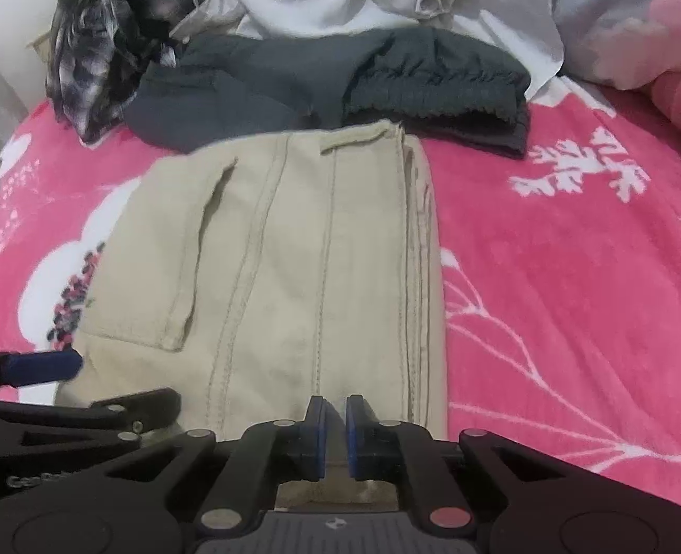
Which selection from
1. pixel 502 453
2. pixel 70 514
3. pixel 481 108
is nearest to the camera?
pixel 70 514

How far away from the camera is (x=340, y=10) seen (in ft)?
1.034

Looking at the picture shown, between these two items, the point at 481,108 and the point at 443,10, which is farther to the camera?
the point at 443,10

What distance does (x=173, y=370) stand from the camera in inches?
5.46

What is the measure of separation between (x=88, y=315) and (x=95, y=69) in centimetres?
33.6

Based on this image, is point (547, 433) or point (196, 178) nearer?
point (547, 433)

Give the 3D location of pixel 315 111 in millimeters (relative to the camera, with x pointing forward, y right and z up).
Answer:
(253, -17, 115)

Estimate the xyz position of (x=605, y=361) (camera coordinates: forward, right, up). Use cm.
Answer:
(16.7, 14.0, -4.1)

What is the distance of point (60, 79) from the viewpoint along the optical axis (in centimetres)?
33.1

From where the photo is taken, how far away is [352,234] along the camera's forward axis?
17.0cm

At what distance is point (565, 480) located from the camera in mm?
57

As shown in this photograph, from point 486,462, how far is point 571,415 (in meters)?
0.125

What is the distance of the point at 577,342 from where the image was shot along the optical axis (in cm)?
17.6

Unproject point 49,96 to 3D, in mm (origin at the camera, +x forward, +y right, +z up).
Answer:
(369, -384, 252)

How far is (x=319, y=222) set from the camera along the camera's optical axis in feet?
0.576

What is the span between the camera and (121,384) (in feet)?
0.485

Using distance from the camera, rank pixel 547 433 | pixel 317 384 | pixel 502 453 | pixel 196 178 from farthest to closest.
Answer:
pixel 196 178 > pixel 547 433 > pixel 317 384 > pixel 502 453

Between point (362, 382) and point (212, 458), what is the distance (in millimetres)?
61

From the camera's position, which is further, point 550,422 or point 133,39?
point 133,39

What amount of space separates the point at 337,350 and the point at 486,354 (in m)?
0.091

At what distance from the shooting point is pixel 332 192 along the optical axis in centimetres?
18.4

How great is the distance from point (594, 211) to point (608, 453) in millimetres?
154

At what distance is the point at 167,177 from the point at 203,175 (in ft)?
0.096
